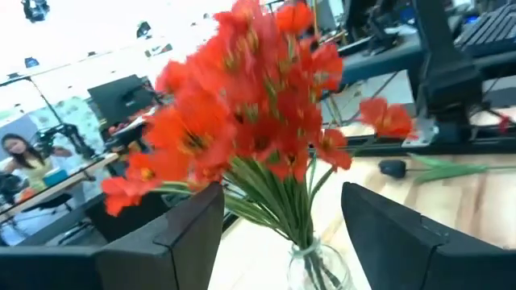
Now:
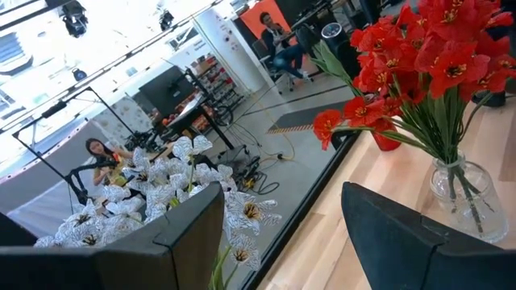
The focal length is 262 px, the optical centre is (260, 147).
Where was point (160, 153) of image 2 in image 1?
[95, 162]
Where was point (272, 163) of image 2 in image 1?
hidden
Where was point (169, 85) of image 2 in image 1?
[124, 93]
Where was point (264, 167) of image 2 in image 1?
hidden
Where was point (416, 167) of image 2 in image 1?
hidden
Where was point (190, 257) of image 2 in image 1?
on the gripper
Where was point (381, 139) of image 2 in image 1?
hidden
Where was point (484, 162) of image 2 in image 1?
hidden
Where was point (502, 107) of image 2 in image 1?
[405, 179]
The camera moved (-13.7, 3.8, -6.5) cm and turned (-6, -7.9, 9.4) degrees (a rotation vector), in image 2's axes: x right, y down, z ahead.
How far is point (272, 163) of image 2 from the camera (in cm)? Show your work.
In image 1: hidden, so can't triangulate
Depth by eye ≈ 301.7 cm
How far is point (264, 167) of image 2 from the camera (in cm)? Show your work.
In image 1: hidden, so can't triangulate
Depth by eye ≈ 306.7 cm
